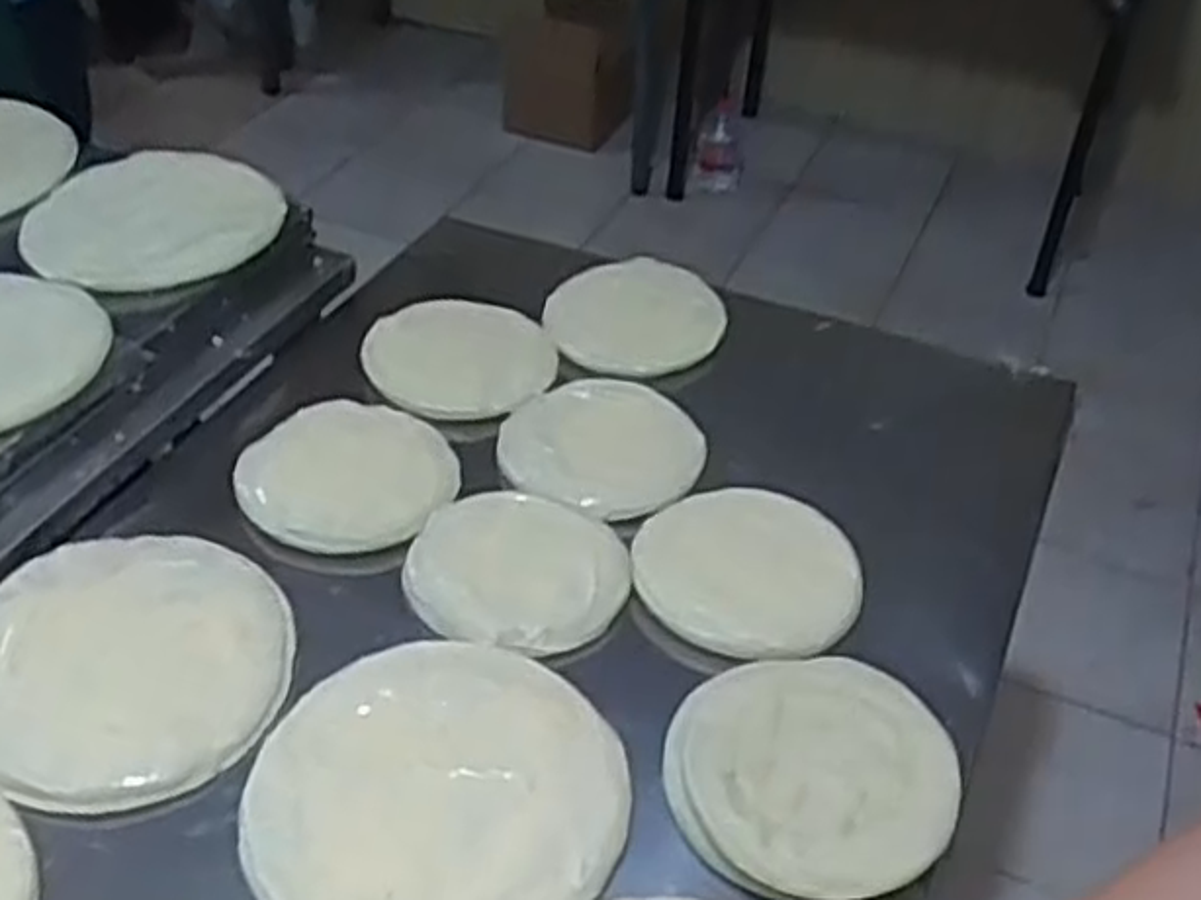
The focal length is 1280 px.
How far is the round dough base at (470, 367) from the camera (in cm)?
103.4
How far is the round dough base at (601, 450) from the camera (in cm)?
95.4
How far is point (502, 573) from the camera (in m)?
0.832
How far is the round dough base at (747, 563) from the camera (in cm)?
86.4
